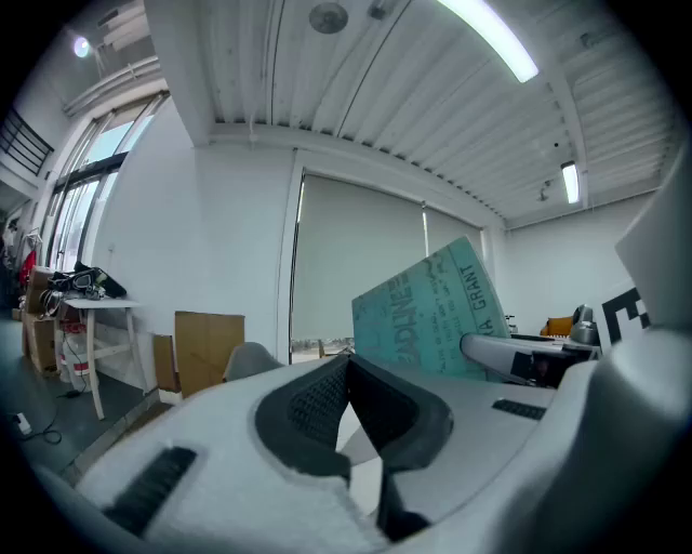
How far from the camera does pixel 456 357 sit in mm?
139

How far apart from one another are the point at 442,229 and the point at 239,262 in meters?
2.737

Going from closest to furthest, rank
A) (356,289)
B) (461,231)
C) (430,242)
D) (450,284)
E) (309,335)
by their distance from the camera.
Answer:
1. (450,284)
2. (309,335)
3. (356,289)
4. (430,242)
5. (461,231)

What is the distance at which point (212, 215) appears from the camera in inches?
45.95

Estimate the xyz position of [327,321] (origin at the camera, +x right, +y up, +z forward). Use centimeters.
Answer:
(-18.6, -44.0, 162.6)

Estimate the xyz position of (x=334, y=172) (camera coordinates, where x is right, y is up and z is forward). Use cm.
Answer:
(-12.3, 122.9, 168.3)

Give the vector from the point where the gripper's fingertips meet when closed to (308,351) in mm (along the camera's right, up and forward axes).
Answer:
(-404, -731, 1549)

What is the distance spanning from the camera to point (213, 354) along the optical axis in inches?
41.46

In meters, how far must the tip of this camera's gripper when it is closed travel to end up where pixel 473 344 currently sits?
0.110

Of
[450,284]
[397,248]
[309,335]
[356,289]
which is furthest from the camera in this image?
[397,248]

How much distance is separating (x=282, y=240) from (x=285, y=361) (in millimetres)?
1053

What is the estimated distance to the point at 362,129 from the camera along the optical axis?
140.3 cm

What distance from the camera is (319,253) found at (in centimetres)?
165.3

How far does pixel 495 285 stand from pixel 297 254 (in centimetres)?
352.7

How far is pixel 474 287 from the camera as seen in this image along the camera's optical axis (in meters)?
0.143

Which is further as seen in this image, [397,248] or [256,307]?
[397,248]

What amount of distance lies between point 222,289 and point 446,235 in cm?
297.4

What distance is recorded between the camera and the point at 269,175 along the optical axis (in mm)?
1358

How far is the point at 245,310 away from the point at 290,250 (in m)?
0.631

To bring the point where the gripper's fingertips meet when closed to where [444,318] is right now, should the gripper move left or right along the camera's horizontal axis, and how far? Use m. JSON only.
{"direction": "right", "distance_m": 0.100}

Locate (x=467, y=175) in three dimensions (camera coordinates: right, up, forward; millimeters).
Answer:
(1841, 1555, 1870)

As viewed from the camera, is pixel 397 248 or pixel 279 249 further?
pixel 397 248

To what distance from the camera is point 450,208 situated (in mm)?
2275

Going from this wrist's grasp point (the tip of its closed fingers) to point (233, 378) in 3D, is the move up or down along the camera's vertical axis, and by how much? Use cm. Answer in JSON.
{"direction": "down", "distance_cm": 66.5}

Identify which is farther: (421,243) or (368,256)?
(421,243)

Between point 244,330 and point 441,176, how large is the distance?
3137mm

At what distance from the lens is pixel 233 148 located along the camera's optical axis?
1233 millimetres
